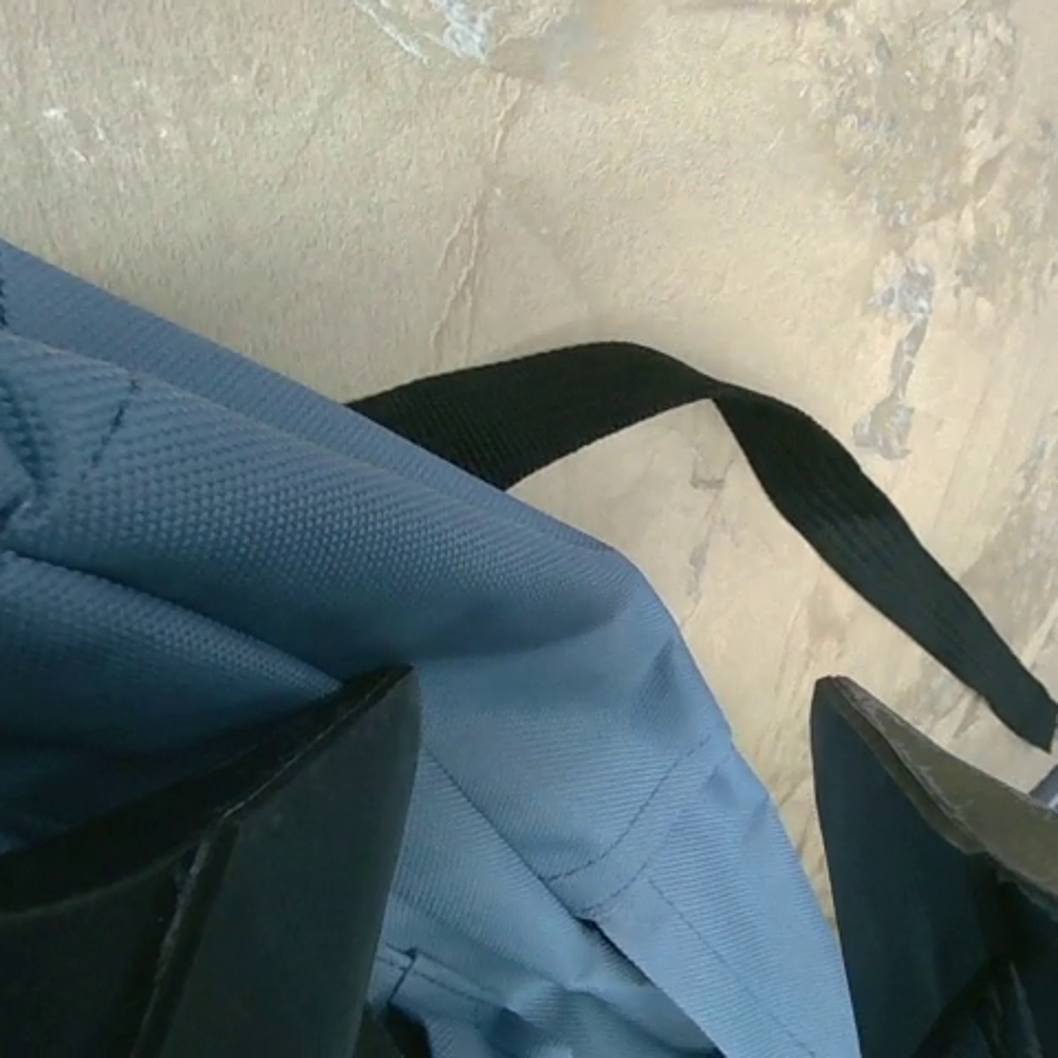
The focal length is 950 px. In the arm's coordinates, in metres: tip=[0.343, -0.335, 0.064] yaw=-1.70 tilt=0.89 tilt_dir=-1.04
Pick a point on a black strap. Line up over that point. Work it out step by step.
Black strap: at (816, 474)
Where the gripper would land: (538, 650)
Offset right in the image ≈ 0.121 m
Offset up in the image ≈ 0.001 m
Image right, in the arm's axes = (cos(yaw), sin(yaw)) = (cos(-1.70), sin(-1.70)) = (-0.129, -0.992)
Image up, in the arm's axes = (-sin(yaw), cos(yaw)) = (0.992, -0.129)
Move = offset right × image right + offset up × image up = 0.121 × (-0.129, -0.992) + 0.001 × (0.992, -0.129) = (-0.015, -0.120) m
Goal = tip + move = (0.343, -0.335) + (-0.015, -0.120) = (0.328, -0.455) m
Length of the move = √((-0.015)² + (-0.120)²) = 0.121 m
Lined up already (within 0.02 m)? 0.121 ≥ 0.02, so no
